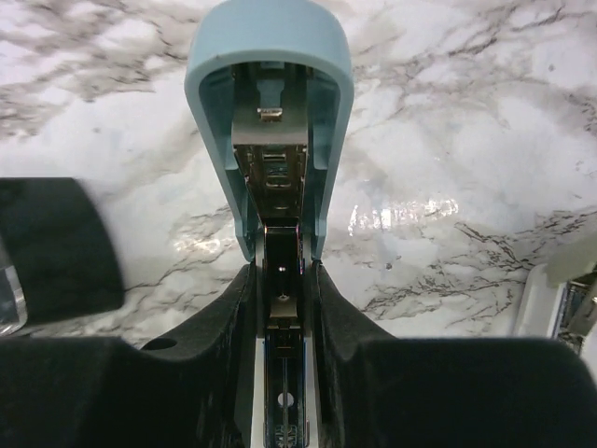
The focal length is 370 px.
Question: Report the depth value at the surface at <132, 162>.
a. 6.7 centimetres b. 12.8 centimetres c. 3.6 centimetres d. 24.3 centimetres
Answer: d. 24.3 centimetres

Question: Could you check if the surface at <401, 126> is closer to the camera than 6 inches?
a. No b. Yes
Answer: a. No

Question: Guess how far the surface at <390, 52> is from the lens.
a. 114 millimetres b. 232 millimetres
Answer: b. 232 millimetres

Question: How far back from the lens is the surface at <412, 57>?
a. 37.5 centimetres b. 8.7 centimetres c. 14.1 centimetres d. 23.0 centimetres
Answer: d. 23.0 centimetres

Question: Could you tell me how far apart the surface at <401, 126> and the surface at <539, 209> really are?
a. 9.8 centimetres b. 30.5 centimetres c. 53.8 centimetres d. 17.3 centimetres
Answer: a. 9.8 centimetres

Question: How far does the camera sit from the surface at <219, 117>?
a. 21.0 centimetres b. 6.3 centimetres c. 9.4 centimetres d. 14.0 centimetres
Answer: c. 9.4 centimetres

